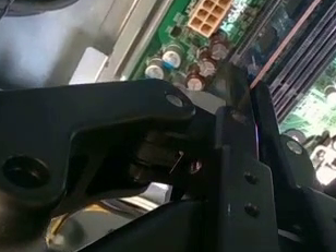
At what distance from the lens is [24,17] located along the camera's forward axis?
197 millimetres

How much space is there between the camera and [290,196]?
0.324ft

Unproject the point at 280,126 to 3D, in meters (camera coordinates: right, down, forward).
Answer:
(0.052, 0.000, 0.195)

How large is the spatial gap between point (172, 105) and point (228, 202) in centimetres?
3.7

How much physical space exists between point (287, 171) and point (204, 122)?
0.085 ft

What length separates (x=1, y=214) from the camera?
0.068 metres

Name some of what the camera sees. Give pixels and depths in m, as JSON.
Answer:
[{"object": "ram", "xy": [308, 14], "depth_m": 0.160}]

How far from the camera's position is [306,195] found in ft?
0.310

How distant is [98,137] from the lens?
0.301 ft

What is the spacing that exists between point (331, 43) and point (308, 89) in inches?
0.88

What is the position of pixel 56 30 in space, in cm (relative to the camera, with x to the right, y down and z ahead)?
(-4.9, -4.3, 19.9)

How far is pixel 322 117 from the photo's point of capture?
190 mm

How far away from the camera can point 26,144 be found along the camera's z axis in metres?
0.077

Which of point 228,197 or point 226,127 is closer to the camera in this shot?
point 228,197

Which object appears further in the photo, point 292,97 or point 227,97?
point 292,97

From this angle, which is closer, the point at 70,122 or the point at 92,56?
the point at 70,122

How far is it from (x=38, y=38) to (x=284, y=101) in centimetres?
11.3

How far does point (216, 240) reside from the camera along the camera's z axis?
0.072 m
